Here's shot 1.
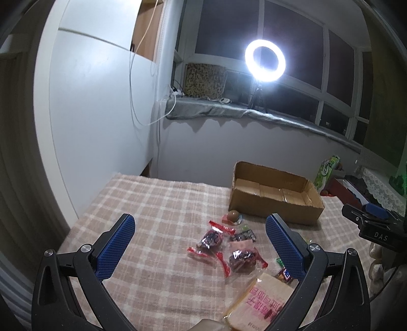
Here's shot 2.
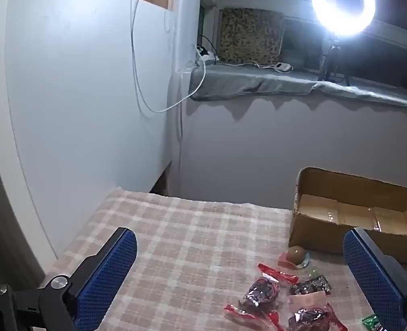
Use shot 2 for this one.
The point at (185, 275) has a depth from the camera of 12.1 inches.
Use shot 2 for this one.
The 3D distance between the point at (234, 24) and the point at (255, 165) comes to 35.4 inches.
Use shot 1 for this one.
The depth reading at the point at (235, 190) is 13.2 inches.
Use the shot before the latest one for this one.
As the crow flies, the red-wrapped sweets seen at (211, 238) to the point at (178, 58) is 51.9 inches.
